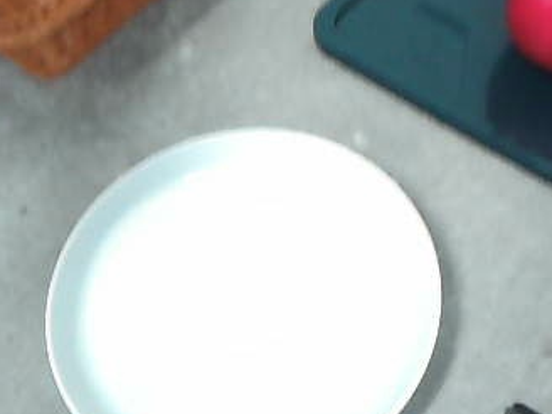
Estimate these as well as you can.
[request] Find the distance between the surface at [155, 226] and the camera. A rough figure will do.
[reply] 39 cm
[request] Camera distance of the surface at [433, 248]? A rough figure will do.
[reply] 35 cm
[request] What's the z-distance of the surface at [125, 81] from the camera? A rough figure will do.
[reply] 46 cm
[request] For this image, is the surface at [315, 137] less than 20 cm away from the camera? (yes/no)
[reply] no
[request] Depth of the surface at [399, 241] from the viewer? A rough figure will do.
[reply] 37 cm
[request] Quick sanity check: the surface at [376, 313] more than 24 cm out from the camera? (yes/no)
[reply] yes
